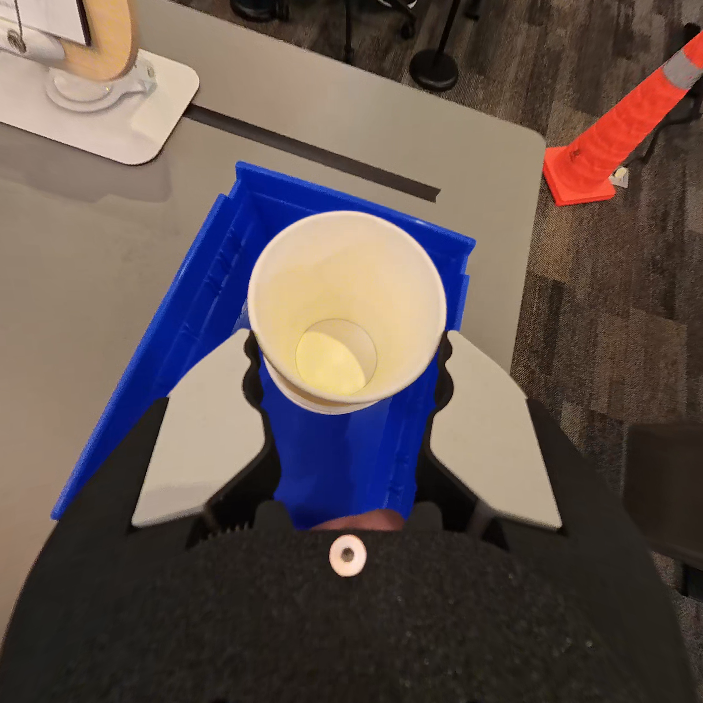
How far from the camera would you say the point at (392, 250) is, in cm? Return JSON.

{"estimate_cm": 14.5}

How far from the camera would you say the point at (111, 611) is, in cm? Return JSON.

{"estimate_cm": 4.6}

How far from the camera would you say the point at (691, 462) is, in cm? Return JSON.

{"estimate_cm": 90.9}

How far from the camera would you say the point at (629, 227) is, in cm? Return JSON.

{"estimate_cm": 135.3}

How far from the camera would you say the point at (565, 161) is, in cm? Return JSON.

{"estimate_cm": 129.7}

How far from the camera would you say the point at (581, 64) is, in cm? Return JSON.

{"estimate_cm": 157.8}

